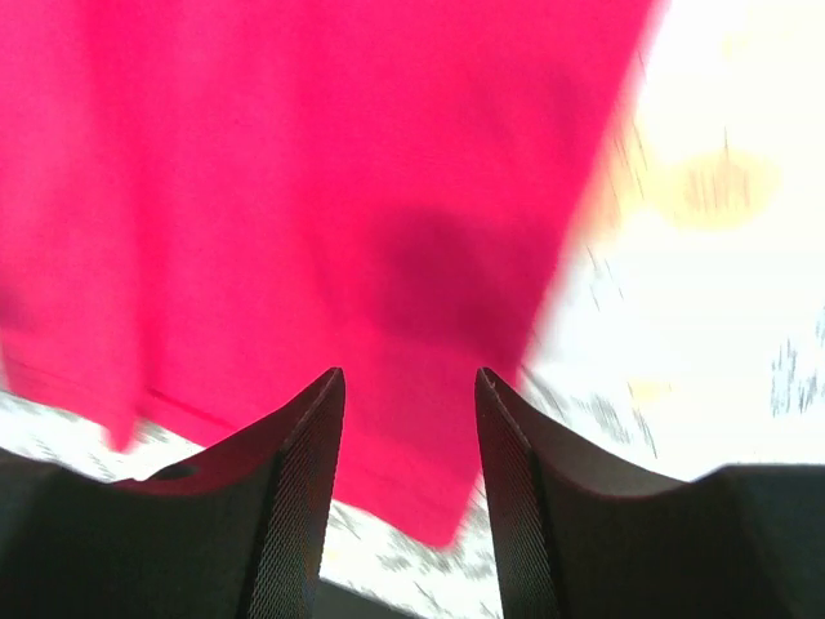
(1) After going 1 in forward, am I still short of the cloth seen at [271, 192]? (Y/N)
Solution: Y
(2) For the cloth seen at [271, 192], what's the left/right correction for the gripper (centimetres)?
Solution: left: 4.6
